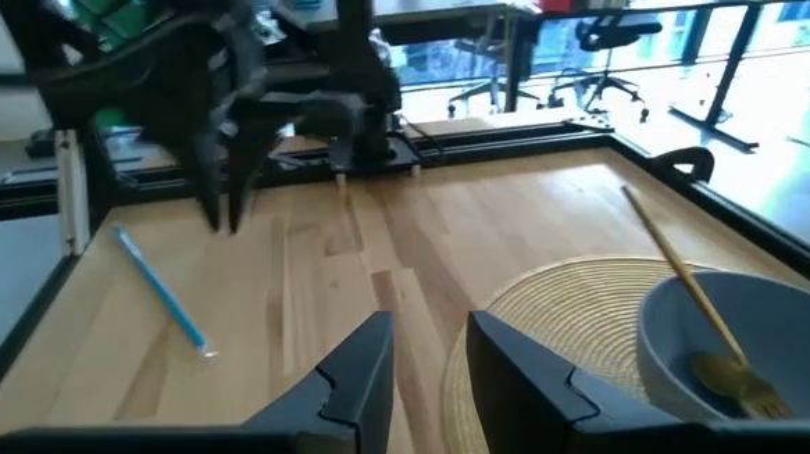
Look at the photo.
**Question:** Along the approach direction, how far is the blue bowl at (775, 317) past the fingertips? Tell me briefly.
**Answer:** 19.0 cm or so.

**Question:** Does the gold spoon at (723, 372) appear on the left or right relative to the tool tip? Tell me briefly.
**Answer:** Hmm, right.

**Question:** In the wrist camera image, does the gripper need to move up or down to point straight at the gold spoon at (723, 372)? Tell me briefly.
**Answer:** Down, in its own frame.

**Question:** How far should the hand move laterally to line up with the round woven placemat at (571, 303)? Tell me briefly.
**Answer:** It's 15.4 cm right.

**Question:** Does the blue bowl at (775, 317) appear on the left or right relative to the tool tip? Tell me briefly.
**Answer:** Right.

**Question:** If the end effector travels 50 cm straight along where it's pointed, does it stop short of the round woven placemat at (571, 303)?
**Answer:** No.

